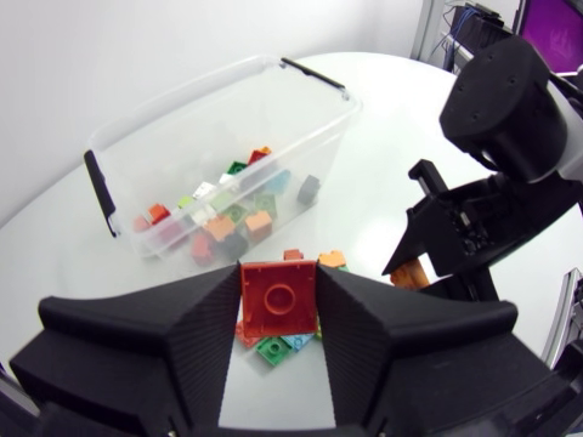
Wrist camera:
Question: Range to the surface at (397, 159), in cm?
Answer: 48.1 cm

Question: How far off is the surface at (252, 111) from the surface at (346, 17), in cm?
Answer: 65.4 cm

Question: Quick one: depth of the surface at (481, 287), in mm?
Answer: 166 mm

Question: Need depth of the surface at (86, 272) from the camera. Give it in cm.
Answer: 33.3 cm

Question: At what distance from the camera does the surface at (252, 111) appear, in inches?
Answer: 15.6 in

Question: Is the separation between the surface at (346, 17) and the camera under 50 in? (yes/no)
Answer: yes

